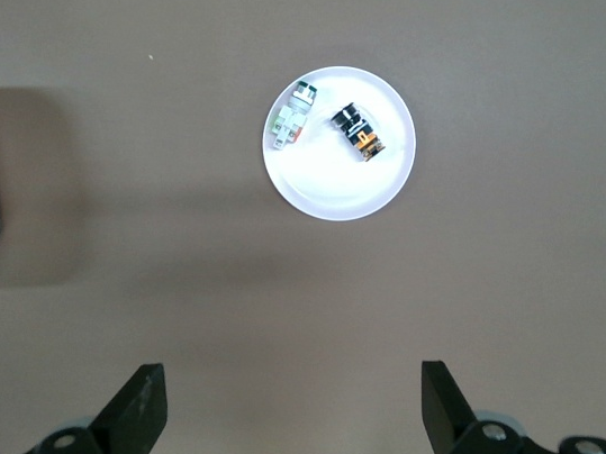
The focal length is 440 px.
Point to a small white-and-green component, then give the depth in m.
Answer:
[294, 120], 0.505 m

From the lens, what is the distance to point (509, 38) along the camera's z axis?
0.505 meters

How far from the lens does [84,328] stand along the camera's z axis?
1.999ft

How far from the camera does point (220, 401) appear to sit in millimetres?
618

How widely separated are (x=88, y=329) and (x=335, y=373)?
0.344 meters

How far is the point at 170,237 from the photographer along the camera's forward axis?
1.894ft

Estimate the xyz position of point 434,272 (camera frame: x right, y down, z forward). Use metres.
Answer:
(0.173, 0.060, 0.566)

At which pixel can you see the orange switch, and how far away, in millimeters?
(360,133), 501 millimeters

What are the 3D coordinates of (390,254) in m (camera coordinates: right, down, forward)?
(0.114, 0.036, 0.565)

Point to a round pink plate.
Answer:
(336, 185)

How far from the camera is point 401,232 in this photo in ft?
1.832

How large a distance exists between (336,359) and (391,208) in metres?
0.219

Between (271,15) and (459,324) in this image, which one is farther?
(459,324)

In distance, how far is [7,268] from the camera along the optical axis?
0.599m

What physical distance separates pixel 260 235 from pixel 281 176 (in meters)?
0.082

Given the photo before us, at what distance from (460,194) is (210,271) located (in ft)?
1.112

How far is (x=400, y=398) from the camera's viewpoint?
603mm

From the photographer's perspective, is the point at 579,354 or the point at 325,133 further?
the point at 579,354

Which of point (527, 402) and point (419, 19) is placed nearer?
point (419, 19)

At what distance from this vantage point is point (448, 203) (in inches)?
21.58
